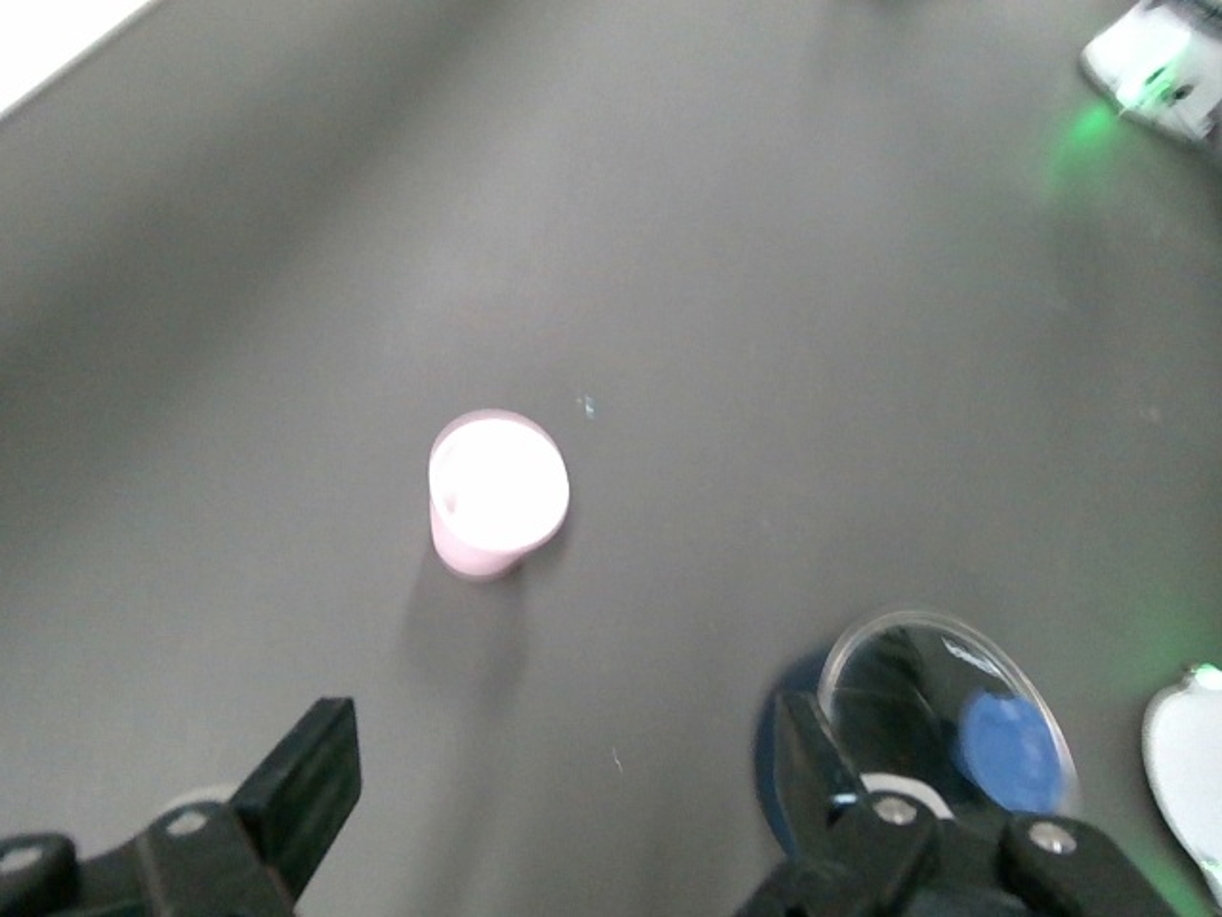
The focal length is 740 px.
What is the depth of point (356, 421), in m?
0.475
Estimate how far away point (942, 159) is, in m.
0.844
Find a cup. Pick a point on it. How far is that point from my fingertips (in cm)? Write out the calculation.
Where the fingertips would meet: pixel (570, 746), depth ~ 16.4 cm
Cup: pixel (499, 476), depth ~ 40.5 cm
Ahead = object depth - fingertip depth = 40.5 - 16.4 = 24.1 cm
Right of the fingertips ~ -5.4 cm
Down from the fingertips ~ -5.7 cm
Total distance = sqrt(ahead**2 + right**2 + down**2) = sqrt(24.1**2 + (-5.4)**2 + (-5.7)**2) = 25.3 cm
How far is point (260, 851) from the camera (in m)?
0.113
